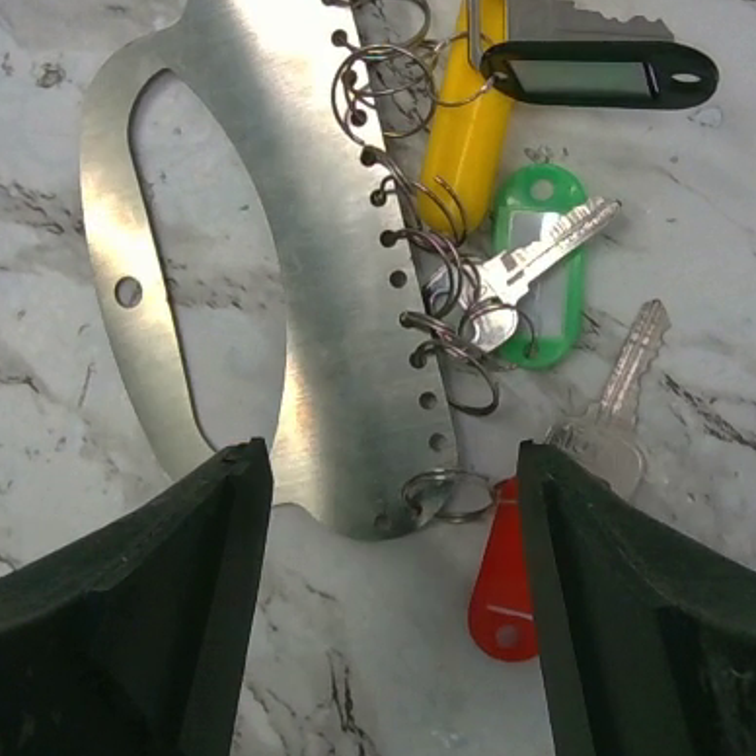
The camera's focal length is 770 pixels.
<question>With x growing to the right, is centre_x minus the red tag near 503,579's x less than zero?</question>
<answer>yes</answer>
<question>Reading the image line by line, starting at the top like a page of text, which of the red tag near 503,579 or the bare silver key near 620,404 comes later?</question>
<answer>the red tag</answer>
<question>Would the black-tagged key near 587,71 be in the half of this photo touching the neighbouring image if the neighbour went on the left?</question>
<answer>no</answer>
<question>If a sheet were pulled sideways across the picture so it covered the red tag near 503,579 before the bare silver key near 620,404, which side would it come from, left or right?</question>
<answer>left</answer>
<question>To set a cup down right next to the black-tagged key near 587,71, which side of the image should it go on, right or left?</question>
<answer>right</answer>
